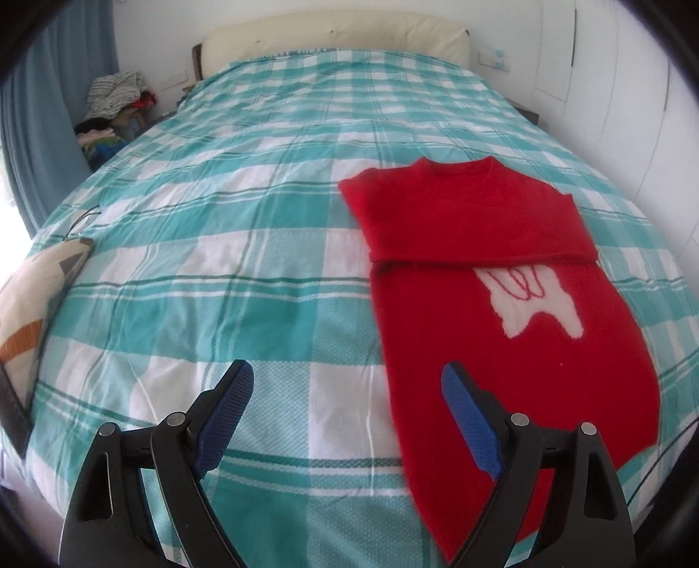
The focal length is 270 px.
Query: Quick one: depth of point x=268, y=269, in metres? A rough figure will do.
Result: approximately 0.28 meters
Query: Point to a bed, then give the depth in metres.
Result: x=262, y=219, 0.32 meters
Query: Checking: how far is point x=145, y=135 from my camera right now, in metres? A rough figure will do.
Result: approximately 0.77 meters
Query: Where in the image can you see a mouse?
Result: can't see any mouse
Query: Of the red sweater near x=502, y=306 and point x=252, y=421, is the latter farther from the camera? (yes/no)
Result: no
